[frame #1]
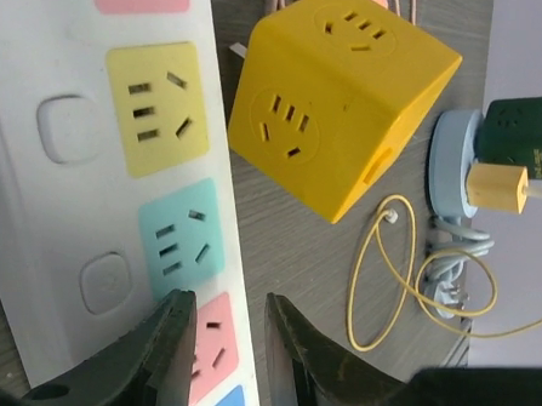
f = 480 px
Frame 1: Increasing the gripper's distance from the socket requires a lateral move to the right.
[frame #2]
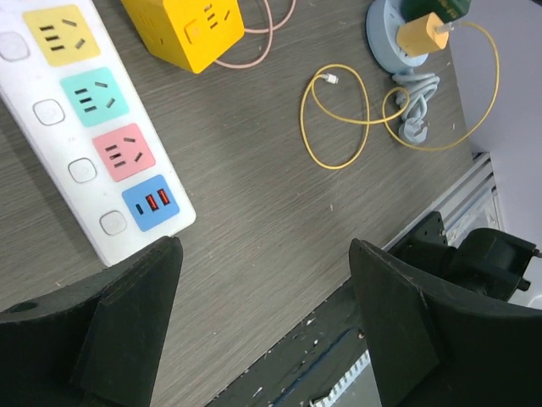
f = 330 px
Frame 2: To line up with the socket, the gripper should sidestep left.
